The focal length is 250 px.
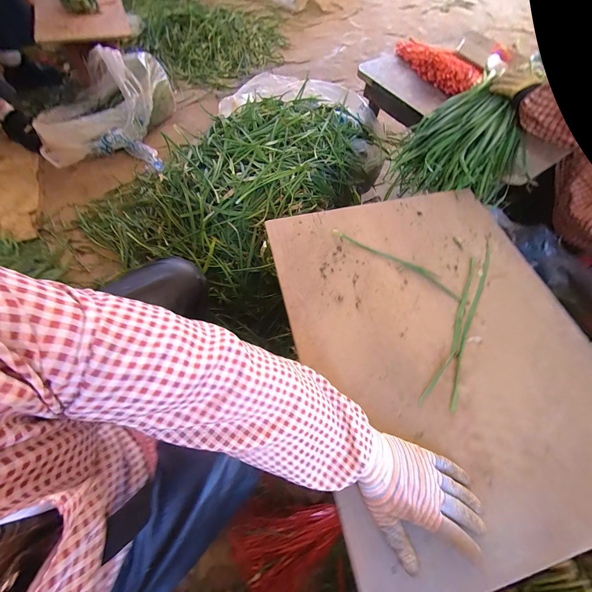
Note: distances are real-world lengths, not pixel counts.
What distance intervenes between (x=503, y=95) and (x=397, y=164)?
0.29 m

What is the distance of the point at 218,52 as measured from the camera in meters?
1.72

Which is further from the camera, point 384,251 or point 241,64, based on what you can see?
point 241,64

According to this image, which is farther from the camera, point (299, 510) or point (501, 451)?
point (299, 510)

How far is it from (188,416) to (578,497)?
1.572 ft

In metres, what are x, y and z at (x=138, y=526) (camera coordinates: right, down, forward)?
(-0.157, 0.229, 0.247)

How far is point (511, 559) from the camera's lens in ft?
0.95

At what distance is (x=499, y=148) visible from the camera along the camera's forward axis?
0.58 meters

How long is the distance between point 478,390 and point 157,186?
90.2 centimetres

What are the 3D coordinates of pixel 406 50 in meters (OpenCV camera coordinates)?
(0.361, -0.797, 0.808)

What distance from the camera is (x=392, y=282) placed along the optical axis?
17.96 inches

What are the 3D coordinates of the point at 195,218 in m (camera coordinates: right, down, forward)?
(-0.290, -0.221, 0.714)

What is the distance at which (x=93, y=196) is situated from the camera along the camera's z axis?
1066mm

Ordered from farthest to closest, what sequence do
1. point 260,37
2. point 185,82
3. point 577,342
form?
point 260,37
point 185,82
point 577,342

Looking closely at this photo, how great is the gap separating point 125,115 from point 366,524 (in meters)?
1.58

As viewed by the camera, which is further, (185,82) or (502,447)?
(185,82)

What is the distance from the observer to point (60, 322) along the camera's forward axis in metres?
0.15

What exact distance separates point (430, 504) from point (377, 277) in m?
0.32

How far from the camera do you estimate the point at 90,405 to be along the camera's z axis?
6.34 inches

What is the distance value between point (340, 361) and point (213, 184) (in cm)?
60.3

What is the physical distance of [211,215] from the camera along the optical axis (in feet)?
2.24

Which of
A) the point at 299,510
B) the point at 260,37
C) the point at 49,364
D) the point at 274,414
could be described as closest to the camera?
the point at 49,364

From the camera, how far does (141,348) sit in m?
0.18
